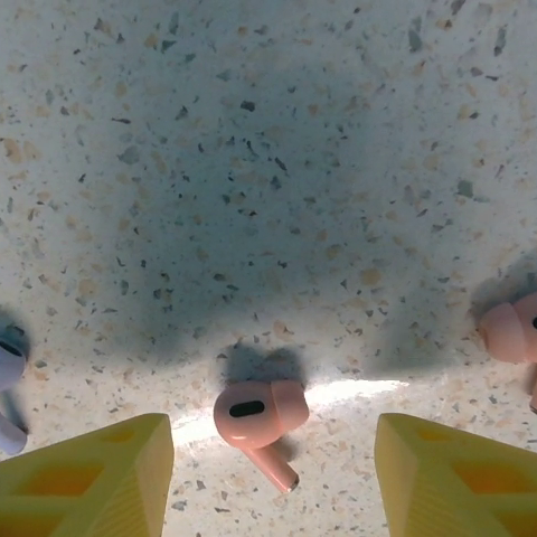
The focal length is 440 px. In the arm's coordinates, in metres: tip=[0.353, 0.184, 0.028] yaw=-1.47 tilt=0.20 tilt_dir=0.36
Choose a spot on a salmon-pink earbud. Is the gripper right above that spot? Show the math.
Salmon-pink earbud: at (254, 413)
Spot straight below the gripper: (274, 423)
Gap right in the image ≈ -0.004 m
Gap up in the image ≈ 0.002 m
Image right, in the arm's axes = (cos(yaw), sin(yaw)) = (cos(-1.47), sin(-1.47)) = (0.101, -0.995)
Image up, in the arm's axes = (-sin(yaw), cos(yaw)) = (0.995, 0.101)
Move = gap right · image right + gap up · image up = -0.004 · (0.101, -0.995) + 0.002 · (0.995, 0.101) = (0.002, 0.004) m
Target = tip + move = (0.353, 0.184) + (0.002, 0.004) = (0.355, 0.188) m
Length of the move = √(0.002² + 0.004²) = 0.004 m
Lined up (within 0.02 m)? 0.004 < 0.02, so yes
